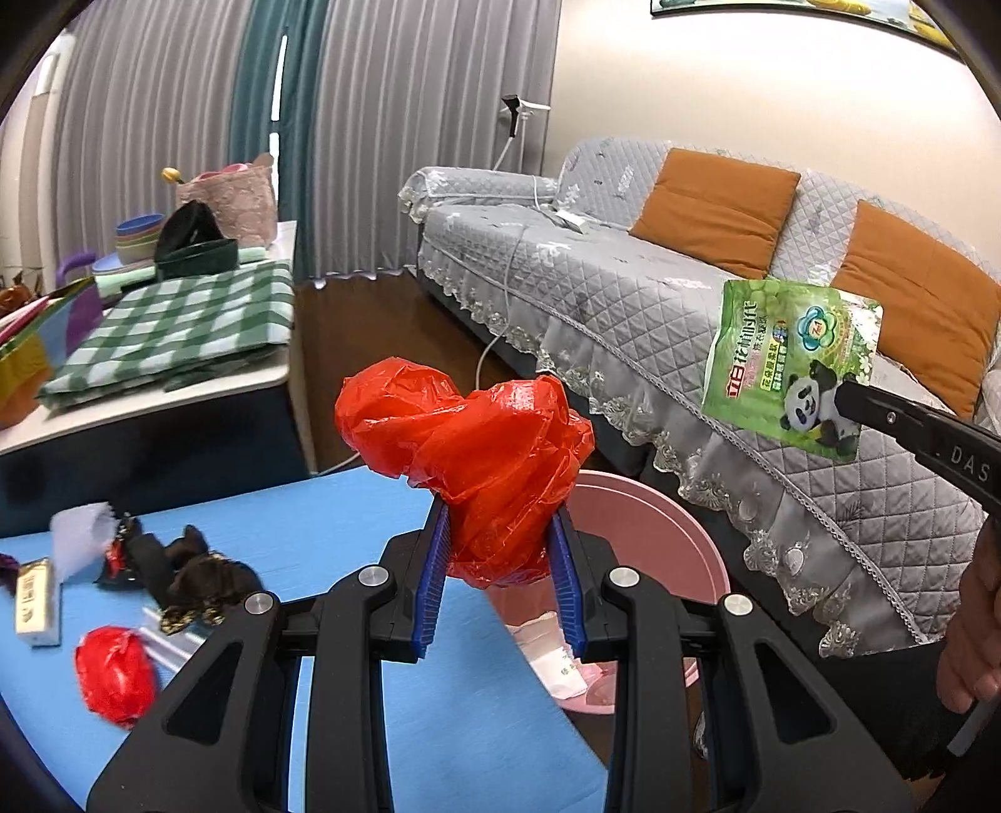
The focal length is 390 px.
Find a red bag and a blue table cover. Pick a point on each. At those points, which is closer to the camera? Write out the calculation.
Red bag: pixel (502, 453), depth ≈ 10.4 cm
Blue table cover: pixel (477, 738), depth ≈ 14.9 cm
Depths: 10.4 < 14.9
Closer to the camera: red bag
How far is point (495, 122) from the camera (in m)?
1.751
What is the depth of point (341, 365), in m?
1.084
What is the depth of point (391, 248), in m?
1.949
